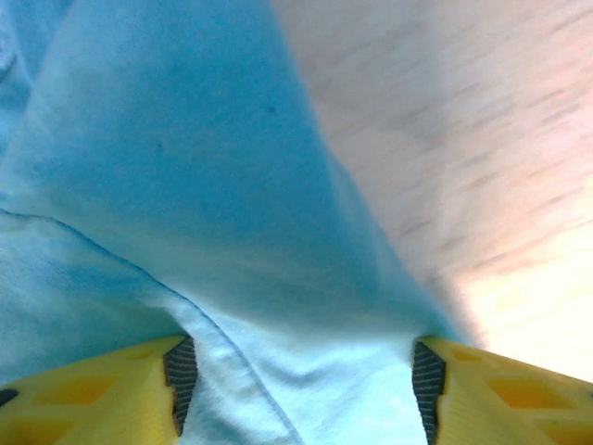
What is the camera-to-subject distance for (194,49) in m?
0.080

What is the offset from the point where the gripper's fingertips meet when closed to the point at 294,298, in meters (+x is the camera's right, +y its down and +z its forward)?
(-0.002, -0.014, 0.005)

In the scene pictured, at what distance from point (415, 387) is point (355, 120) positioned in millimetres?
69

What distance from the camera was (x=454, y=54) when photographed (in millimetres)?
91

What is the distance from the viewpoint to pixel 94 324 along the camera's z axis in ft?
0.309

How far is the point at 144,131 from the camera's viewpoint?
0.272ft

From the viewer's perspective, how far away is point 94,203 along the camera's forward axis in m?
0.084

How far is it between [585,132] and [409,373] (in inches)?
3.50

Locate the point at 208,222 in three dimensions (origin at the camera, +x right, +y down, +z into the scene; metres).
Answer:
(-0.022, 0.000, 0.089)

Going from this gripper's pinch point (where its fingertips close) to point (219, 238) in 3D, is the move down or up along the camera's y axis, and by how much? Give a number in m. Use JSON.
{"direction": "up", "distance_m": 0.030}

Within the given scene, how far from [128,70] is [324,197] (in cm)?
5.4

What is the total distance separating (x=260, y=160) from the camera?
8.8 centimetres

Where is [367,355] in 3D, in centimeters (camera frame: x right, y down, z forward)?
(2.1, 4.0, 10.8)

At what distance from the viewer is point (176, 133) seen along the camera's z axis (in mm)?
84

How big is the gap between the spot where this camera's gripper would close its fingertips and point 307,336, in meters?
0.010

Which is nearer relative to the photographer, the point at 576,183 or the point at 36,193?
the point at 36,193

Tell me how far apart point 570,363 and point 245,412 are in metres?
0.116

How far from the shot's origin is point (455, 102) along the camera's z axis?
0.309 feet

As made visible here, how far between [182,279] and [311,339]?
40 mm

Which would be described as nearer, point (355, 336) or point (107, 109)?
point (107, 109)

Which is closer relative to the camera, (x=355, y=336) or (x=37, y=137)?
(x=37, y=137)

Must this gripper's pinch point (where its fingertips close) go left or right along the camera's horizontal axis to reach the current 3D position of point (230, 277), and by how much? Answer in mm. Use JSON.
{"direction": "left", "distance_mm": 19}

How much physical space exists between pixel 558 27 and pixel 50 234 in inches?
5.51

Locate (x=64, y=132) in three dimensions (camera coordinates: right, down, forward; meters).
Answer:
(-0.052, -0.020, 0.080)

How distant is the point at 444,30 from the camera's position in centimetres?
8.9
